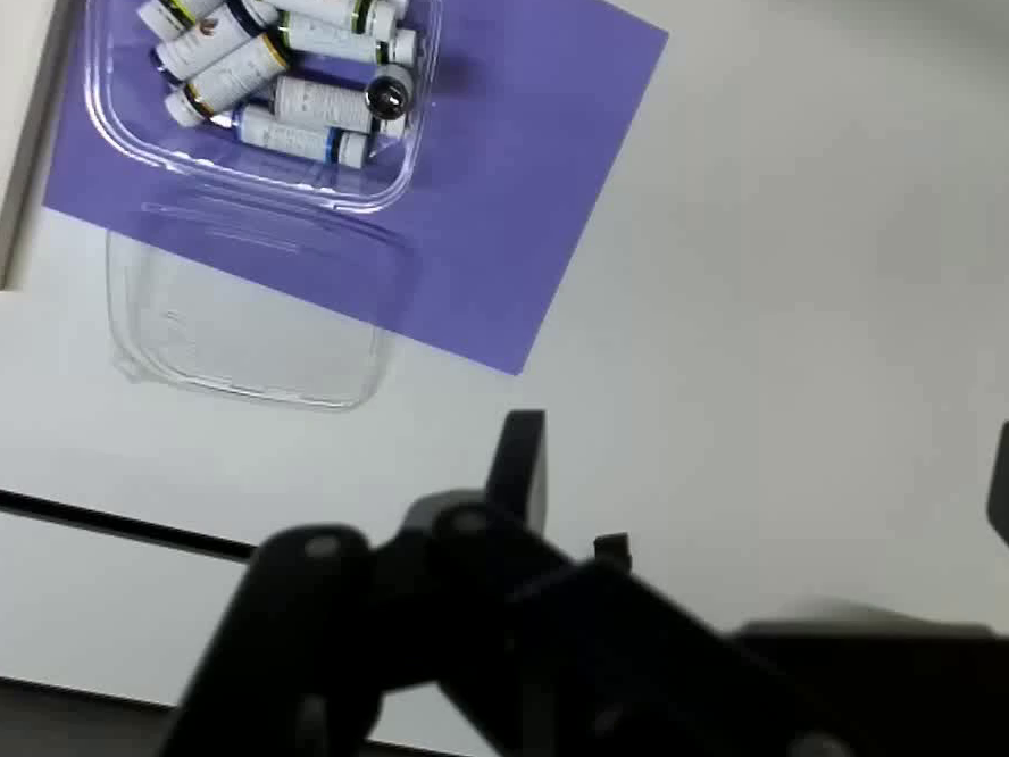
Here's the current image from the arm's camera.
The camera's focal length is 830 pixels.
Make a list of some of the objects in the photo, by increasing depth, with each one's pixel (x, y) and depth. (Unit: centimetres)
- white paint tube: [301, 33], 48.9 cm
- white paint tube: [222, 86], 49.4 cm
- white paint tube: [297, 101], 49.7 cm
- white paint tube: [255, 125], 50.6 cm
- clear plastic container: [176, 321], 56.9 cm

